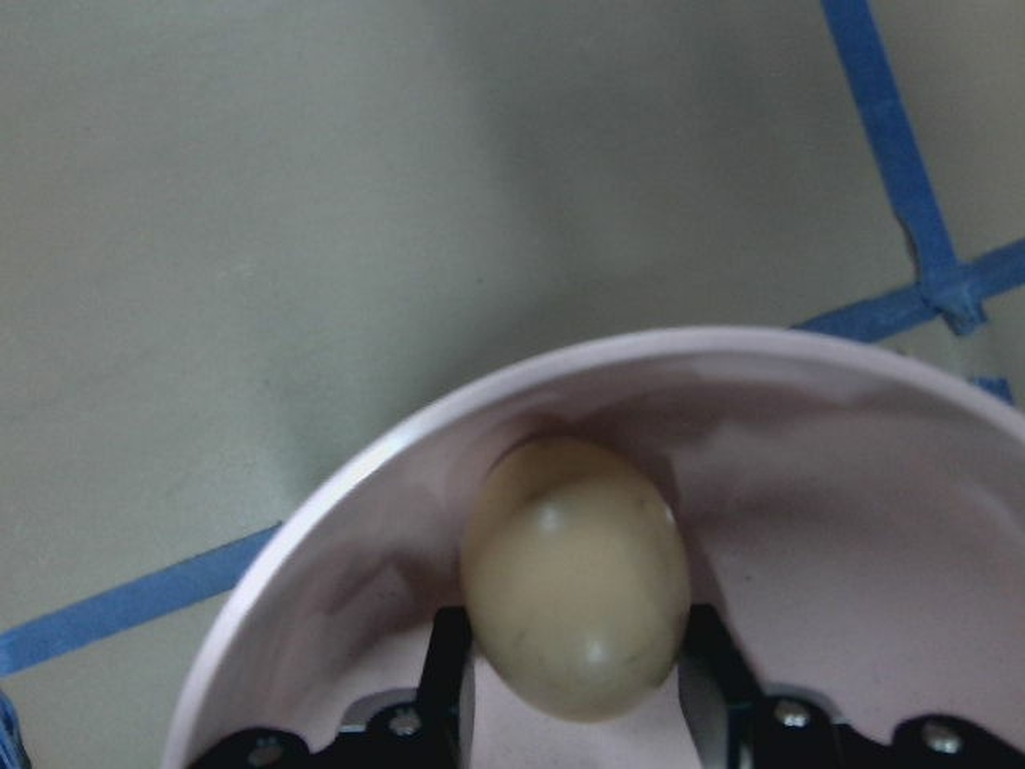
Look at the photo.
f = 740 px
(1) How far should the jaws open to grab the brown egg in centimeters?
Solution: Approx. 4.6 centimeters.
